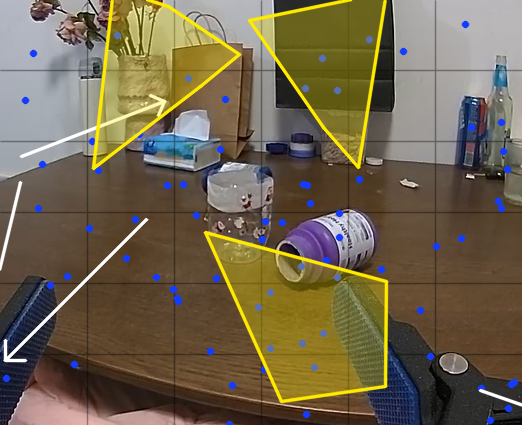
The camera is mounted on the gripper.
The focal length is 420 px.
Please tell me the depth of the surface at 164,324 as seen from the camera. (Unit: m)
0.342 meters
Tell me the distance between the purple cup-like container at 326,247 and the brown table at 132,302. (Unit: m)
0.189 meters
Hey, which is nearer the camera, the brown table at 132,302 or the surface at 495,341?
The surface at 495,341
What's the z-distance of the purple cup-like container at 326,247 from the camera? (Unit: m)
0.390 meters
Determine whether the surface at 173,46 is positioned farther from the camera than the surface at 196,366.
Yes
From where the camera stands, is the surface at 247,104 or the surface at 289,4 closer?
The surface at 289,4
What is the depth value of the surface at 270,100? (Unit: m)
1.001 meters
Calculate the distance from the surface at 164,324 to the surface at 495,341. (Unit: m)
0.293 meters
